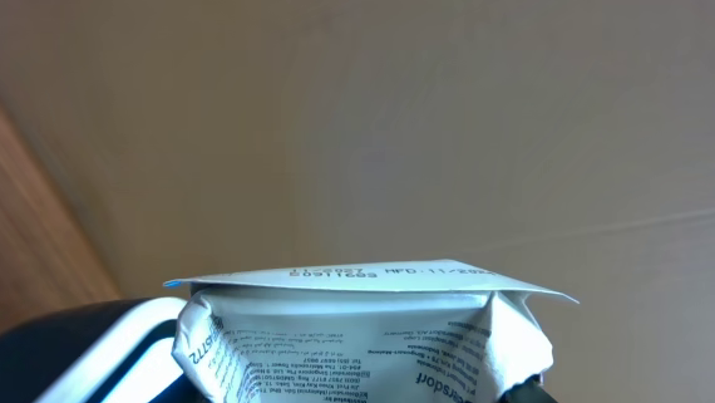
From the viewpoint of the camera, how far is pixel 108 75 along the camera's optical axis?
7.52 inches

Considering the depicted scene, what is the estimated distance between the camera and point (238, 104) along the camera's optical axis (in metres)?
0.197

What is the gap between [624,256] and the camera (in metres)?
0.238

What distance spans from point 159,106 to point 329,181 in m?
0.091

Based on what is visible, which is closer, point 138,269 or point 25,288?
point 25,288

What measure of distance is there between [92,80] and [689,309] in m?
0.366

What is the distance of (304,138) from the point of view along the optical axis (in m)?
0.205

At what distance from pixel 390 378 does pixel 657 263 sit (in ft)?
0.777

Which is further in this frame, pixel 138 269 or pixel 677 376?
pixel 677 376

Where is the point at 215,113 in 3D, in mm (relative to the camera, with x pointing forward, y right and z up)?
(200, -70, 43)

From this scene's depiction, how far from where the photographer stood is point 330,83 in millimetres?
192

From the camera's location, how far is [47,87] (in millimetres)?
194

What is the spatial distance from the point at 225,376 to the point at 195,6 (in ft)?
0.541

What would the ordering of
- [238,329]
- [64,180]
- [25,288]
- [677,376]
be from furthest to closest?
[677,376]
[64,180]
[25,288]
[238,329]

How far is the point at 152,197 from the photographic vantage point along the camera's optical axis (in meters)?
0.222

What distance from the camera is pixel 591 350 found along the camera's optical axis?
0.273 metres

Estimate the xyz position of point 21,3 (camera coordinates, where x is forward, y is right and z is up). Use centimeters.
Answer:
(17.7, -14.8, 8.8)

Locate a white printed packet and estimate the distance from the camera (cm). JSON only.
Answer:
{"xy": [374, 303], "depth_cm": 7.4}
